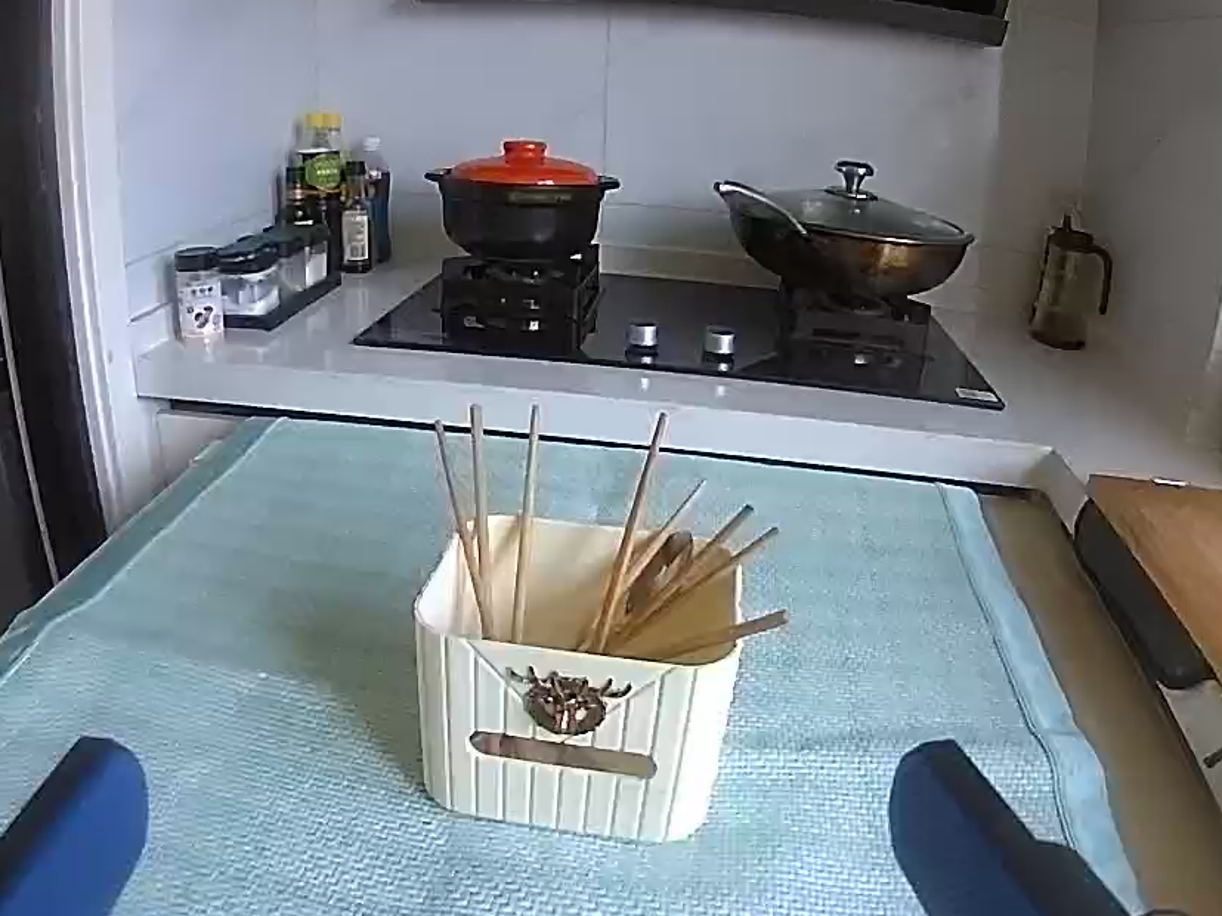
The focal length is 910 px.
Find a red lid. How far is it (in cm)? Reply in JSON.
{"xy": [525, 167], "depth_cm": 110.4}
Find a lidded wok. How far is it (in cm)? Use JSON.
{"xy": [848, 234], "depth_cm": 95.3}
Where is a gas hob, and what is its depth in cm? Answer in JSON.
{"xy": [677, 330], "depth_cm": 112.5}
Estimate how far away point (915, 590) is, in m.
0.697
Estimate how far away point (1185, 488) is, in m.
0.689
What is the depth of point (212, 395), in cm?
101.1
